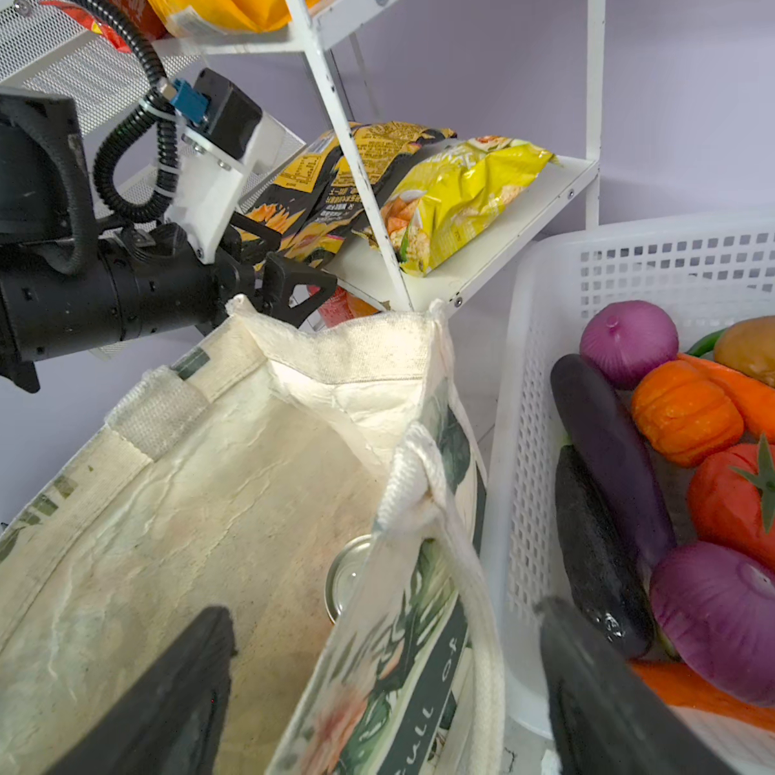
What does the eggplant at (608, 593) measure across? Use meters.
Maybe 0.040 meters.

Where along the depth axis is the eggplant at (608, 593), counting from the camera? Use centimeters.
The camera is 27.0 centimeters from the eggplant at (608, 593).

